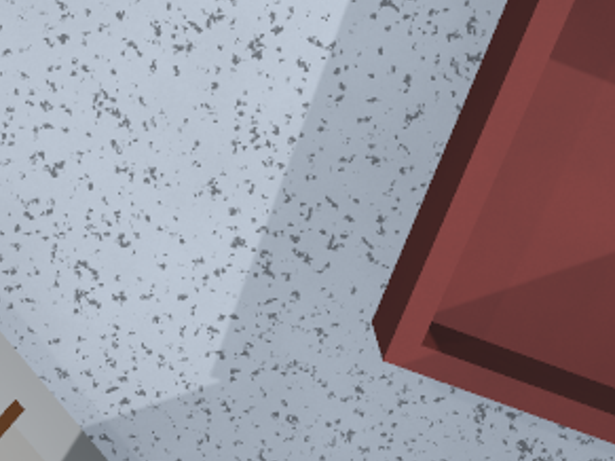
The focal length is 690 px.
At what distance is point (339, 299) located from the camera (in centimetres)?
18.4

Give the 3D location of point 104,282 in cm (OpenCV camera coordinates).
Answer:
(-5.4, 1.4, 18.3)

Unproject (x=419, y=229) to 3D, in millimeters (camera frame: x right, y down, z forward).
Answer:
(27, 0, 171)

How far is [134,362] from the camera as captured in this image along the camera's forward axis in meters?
0.187

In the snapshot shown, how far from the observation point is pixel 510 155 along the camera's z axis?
0.174 meters

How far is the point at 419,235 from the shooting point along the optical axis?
16.8 centimetres

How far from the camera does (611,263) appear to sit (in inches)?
7.07

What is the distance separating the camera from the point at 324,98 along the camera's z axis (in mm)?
174

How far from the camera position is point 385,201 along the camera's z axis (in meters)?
0.179

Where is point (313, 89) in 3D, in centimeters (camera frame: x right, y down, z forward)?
(0.1, -3.5, 17.3)

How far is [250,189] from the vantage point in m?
0.178

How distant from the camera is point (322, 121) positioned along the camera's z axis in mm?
175
